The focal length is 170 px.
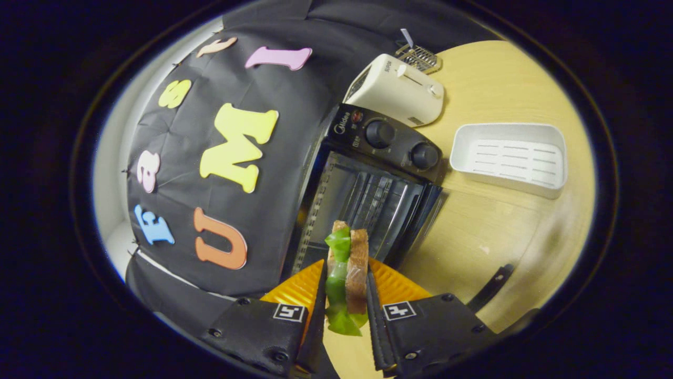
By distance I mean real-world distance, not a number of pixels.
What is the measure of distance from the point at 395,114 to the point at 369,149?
0.196m

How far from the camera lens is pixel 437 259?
191mm

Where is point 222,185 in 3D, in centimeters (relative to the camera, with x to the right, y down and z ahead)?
(-46.8, -3.8, 55.9)

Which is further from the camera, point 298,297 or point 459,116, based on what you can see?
point 459,116

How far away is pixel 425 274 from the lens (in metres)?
0.200

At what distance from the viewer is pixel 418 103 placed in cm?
22.4

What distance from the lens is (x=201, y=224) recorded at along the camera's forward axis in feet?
1.832

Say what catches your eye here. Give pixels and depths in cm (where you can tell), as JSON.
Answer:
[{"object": "open oven", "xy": [368, 195]}, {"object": "sandwich", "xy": [347, 273], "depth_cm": 10.9}]

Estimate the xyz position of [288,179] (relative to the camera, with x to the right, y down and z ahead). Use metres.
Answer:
(-0.179, -0.057, 0.585)

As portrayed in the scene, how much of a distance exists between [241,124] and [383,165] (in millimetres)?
608

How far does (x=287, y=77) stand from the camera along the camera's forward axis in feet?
1.587

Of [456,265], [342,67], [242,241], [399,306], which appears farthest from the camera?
[242,241]

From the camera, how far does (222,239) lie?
58.5 centimetres

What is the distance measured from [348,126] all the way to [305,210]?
10.2 cm

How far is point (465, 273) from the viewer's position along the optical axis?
0.139m

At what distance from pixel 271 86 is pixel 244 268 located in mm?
896

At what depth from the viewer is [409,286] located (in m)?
0.086

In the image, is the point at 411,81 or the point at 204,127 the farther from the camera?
the point at 204,127
